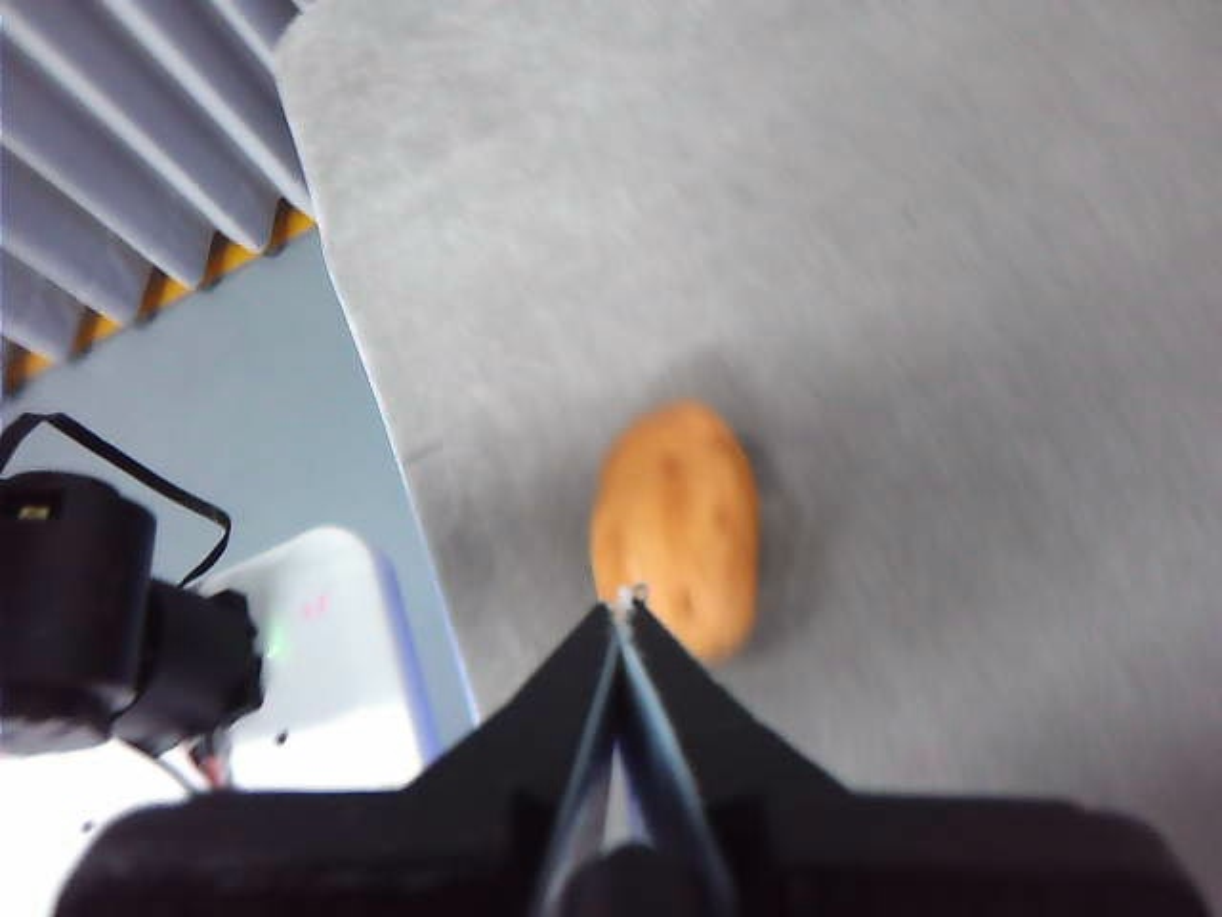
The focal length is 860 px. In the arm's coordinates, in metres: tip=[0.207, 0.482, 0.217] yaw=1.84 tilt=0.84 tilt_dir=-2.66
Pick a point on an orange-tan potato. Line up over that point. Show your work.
Orange-tan potato: pixel (673, 526)
Where the gripper would land: (747, 765)
Error right in the image ≈ -0.018 m
Error up in the image ≈ 0.074 m
Image right, in the arm's axes = (cos(yaw), sin(yaw)) = (cos(1.84), sin(1.84)) = (-0.266, 0.964)
Image up, in the arm's axes = (-sin(yaw), cos(yaw)) = (-0.964, -0.266)
Move = error right * image right + error up * image up = -0.018 * (-0.266, 0.964) + 0.074 * (-0.964, -0.266) = (-0.067, -0.037) m
New position = tip + move = (0.207, 0.482) + (-0.067, -0.037) = (0.140, 0.445) m
Distance to move = sqrt((-0.067)^2 + (-0.037)^2) = 0.077 m
Lined up before the move (within 0.02 m)? 0.077 >= 0.02, so no
